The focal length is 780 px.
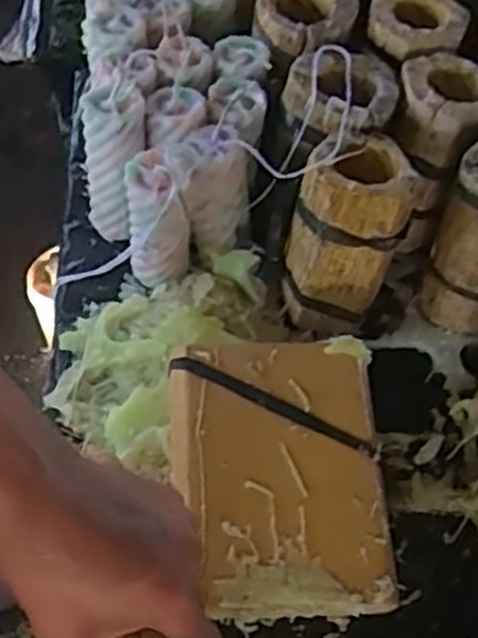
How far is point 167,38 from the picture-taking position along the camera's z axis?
77.3cm

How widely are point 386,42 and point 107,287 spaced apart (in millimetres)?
339

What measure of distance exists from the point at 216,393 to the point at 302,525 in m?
0.12

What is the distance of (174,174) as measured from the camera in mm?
658

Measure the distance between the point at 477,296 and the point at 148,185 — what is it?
30.9cm

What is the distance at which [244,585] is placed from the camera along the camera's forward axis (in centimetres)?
54.7

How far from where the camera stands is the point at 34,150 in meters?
2.10

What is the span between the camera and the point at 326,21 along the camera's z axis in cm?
76.5

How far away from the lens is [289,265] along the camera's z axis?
2.374 ft

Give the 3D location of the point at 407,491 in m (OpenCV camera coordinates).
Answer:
(0.143, 0.147, 0.665)

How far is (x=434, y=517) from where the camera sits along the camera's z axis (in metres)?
0.65

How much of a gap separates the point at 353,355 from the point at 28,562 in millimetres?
378

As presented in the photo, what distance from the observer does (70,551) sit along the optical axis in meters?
0.34

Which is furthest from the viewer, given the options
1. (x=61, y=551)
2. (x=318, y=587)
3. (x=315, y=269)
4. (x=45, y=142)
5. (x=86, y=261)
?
(x=45, y=142)

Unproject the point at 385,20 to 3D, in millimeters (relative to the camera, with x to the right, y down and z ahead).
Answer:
(131, -269, 785)

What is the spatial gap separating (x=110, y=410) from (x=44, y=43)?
557mm

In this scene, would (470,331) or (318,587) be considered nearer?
(318,587)

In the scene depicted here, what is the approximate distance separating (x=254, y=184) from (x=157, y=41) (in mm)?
165

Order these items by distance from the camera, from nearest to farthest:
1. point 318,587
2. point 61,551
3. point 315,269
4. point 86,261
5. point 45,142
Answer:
point 61,551
point 318,587
point 315,269
point 86,261
point 45,142

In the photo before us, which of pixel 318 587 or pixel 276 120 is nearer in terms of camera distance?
pixel 318 587

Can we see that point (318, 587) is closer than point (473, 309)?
Yes

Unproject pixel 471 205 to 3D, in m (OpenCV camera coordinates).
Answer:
(0.186, -0.088, 0.675)

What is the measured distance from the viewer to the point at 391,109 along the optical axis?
28.07 inches
